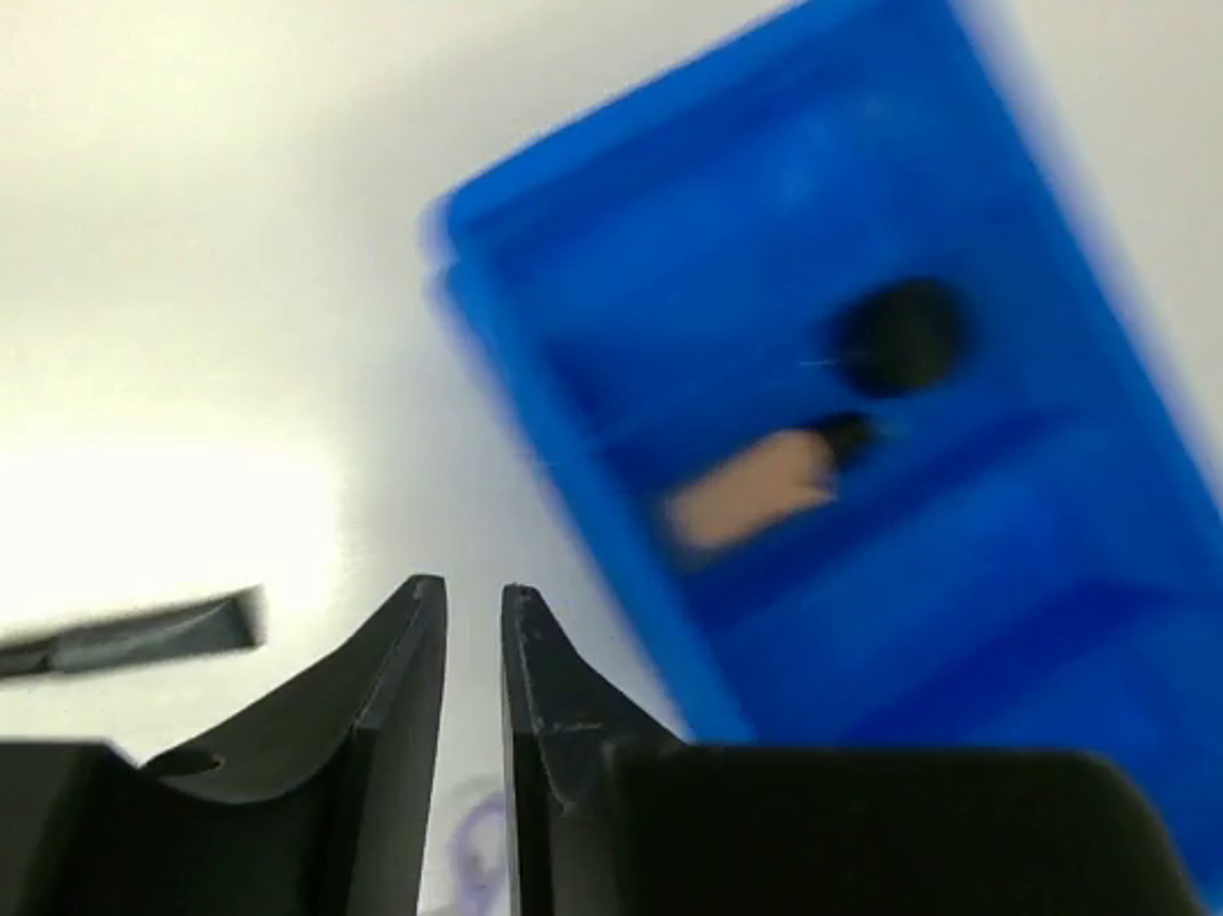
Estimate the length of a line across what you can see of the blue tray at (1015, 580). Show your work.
True size ≈ 19.5 cm
Edges: (642, 634), (1149, 384)
Size in the image = √((1149 - 642)² + (634 - 384)²) = 565 px
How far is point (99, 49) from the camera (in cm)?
33.6
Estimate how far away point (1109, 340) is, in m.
0.306
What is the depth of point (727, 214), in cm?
36.3
